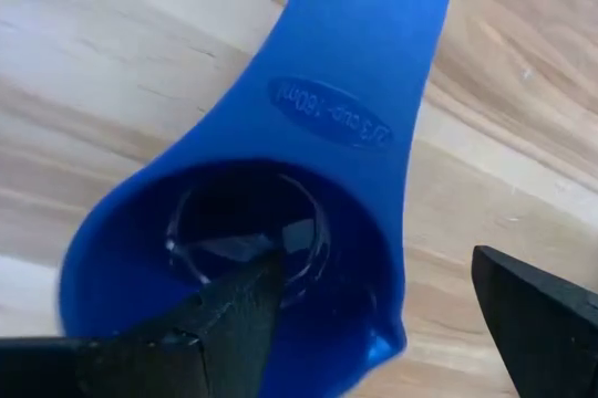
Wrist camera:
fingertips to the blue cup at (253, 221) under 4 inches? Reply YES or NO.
YES

